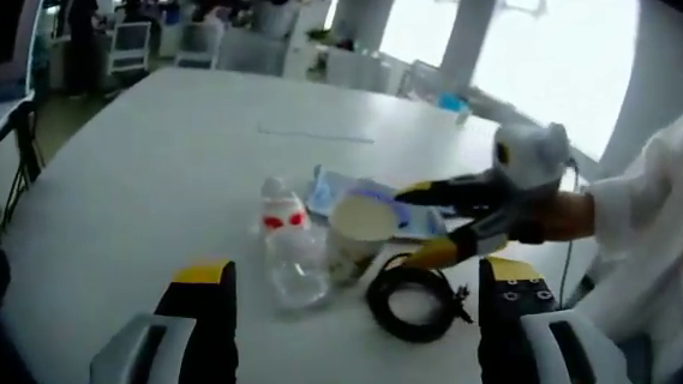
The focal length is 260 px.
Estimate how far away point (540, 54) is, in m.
1.86
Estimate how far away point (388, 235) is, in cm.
23.7
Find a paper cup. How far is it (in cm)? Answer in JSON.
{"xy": [364, 220], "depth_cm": 25.2}
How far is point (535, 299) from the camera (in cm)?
6.4
